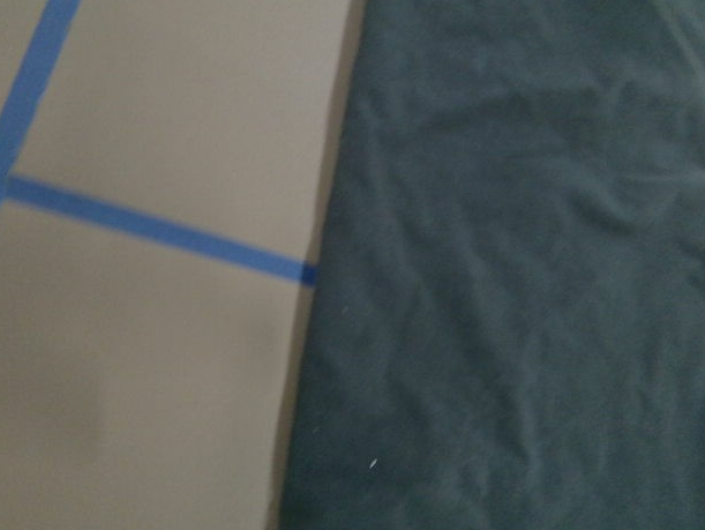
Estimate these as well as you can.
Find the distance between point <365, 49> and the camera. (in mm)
256 mm

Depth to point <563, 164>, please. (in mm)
294 mm

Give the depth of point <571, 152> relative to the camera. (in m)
0.30 m

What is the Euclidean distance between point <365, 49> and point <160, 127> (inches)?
4 in

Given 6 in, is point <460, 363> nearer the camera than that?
No

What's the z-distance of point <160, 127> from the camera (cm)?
21 cm

